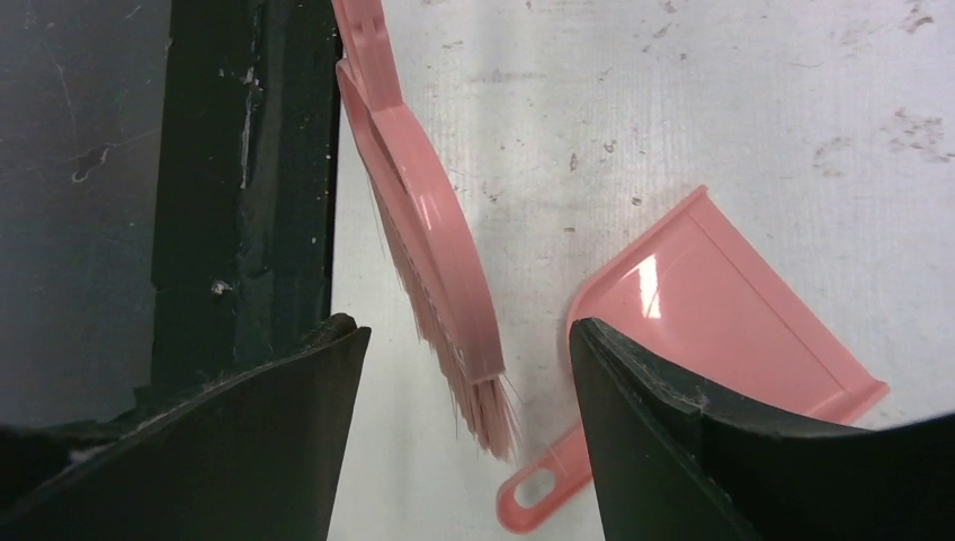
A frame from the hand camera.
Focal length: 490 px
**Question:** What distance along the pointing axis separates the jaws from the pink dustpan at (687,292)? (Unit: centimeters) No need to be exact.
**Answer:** 9 cm

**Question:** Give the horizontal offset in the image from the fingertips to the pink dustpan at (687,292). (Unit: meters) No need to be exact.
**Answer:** Right by 0.13 m

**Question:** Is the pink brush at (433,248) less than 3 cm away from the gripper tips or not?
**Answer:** No

